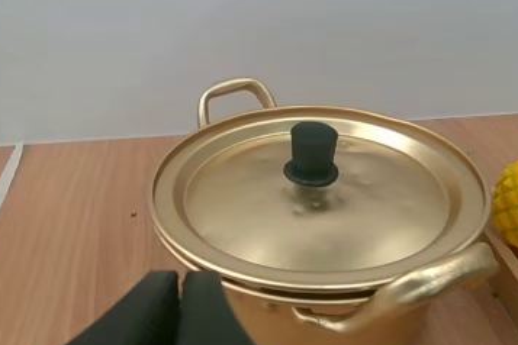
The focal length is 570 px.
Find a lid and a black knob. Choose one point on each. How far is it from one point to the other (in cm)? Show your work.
Lid: at (309, 199), depth ≈ 27.0 cm
Black knob: at (312, 167), depth ≈ 27.7 cm
Offset across the image ≈ 1.5 cm
Depth offset = 27.7 − 27.0 = 0.7 cm
Straight-line distance = √(offset across the image² + depth offset²) = √(1.5² + 0.7²) = 1.7 cm
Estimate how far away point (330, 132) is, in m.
0.28
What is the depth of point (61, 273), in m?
0.34
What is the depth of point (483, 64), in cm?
48.7
